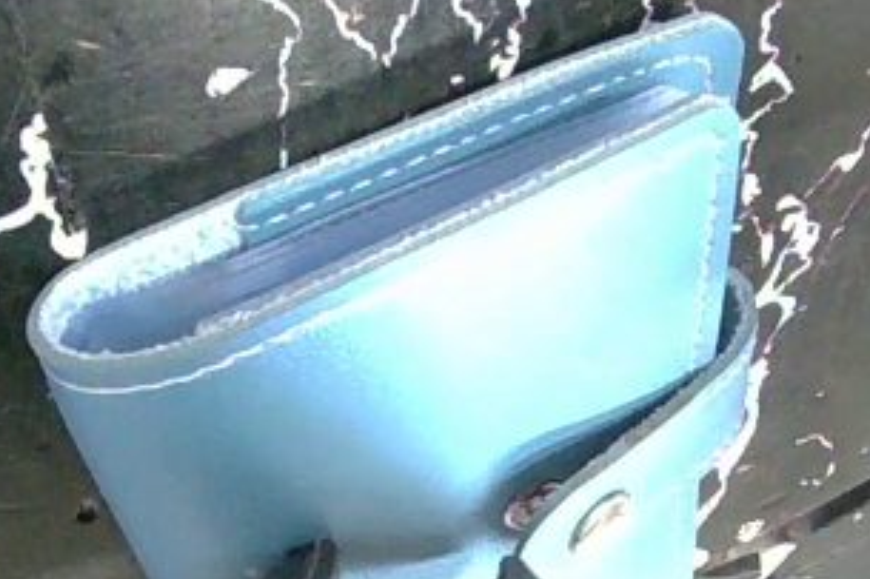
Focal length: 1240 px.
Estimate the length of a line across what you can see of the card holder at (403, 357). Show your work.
Physical size ≈ 8.2 cm
Opposite edges: (141, 561), (750, 294)
Apparent size = √((750 - 141)² + (561 - 294)²) = 665 px
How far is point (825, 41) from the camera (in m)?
0.150
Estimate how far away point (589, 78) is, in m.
0.128
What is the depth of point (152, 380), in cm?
11.2
